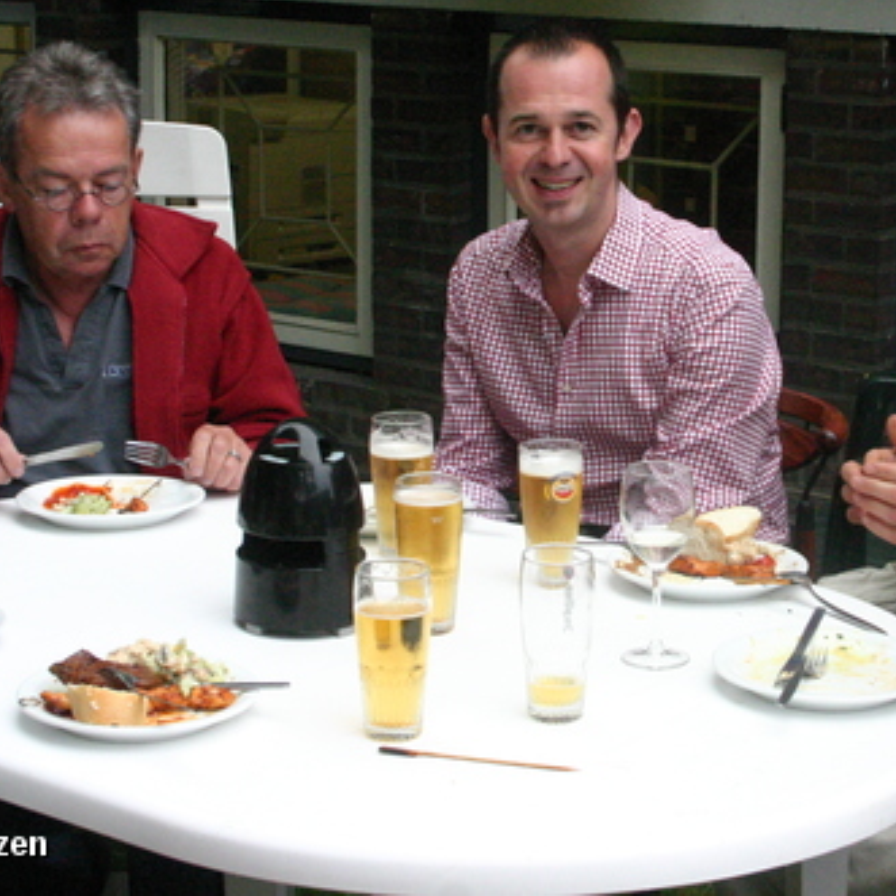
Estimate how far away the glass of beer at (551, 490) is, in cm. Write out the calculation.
Edge pixels: (549, 437), (549, 543)
Physical size ≈ 13.3 cm
Size in pixels = 543 - 437 = 106 px
Focal length ≈ 1760 px
Depth = focal length × physical size / size in pixels = 1760 × 13.3 / 106 = 220.8 cm
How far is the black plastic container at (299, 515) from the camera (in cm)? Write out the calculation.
Edge pixels: (303, 419), (296, 638)
Physical size ≈ 25.3 cm
Size in pixels = √((303 - 296)² + (638 - 419)²) = 219 px
Depth = focal length × physical size / size in pixels = 1760 × 25.3 / 219 = 203.3 cm
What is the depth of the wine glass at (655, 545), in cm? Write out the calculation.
Edge pixels: (657, 459), (657, 671)
Physical size ≈ 24.9 cm
Size in pixels = 671 - 459 = 212 px
Depth = focal length × physical size / size in pixels = 1760 × 24.9 / 212 = 206.7 cm
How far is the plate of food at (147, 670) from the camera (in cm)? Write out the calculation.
Edge pixels: (18, 691), (260, 691)
Physical size ≈ 24.8 cm
Size in pixels = 260 - 18 = 242 px
Depth = focal length × physical size / size in pixels = 1760 × 24.8 / 242 = 180.4 cm
